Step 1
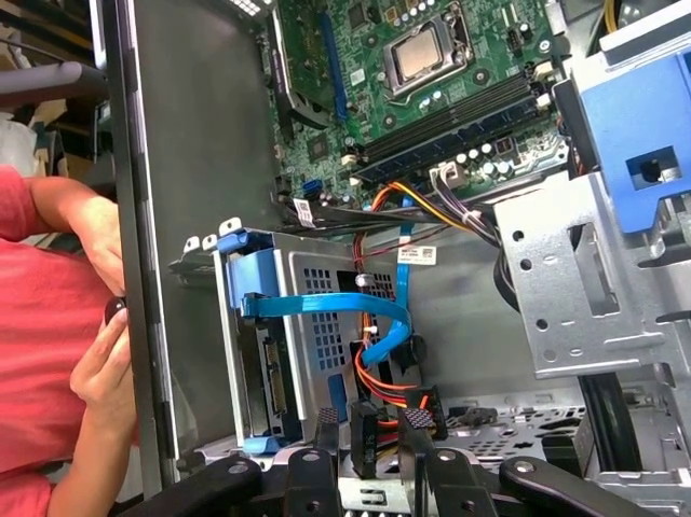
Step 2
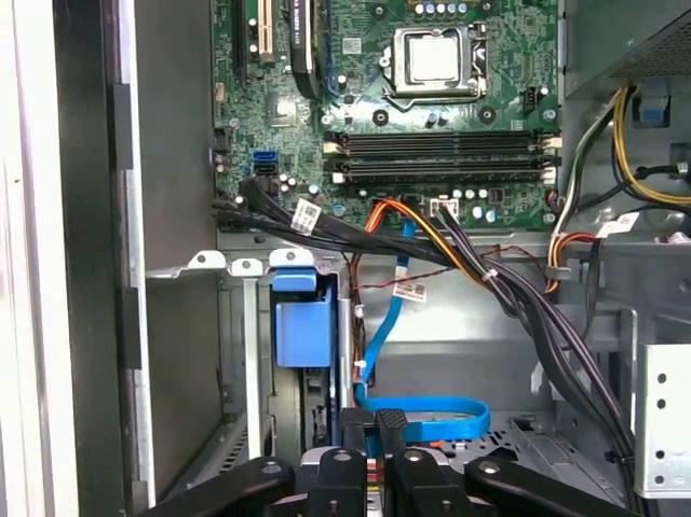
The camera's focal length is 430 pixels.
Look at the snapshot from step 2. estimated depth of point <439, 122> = 30 centimetres
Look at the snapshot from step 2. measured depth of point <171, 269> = 18 centimetres
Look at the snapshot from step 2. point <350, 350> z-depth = 19 centimetres
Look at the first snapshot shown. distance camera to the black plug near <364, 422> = 16 centimetres
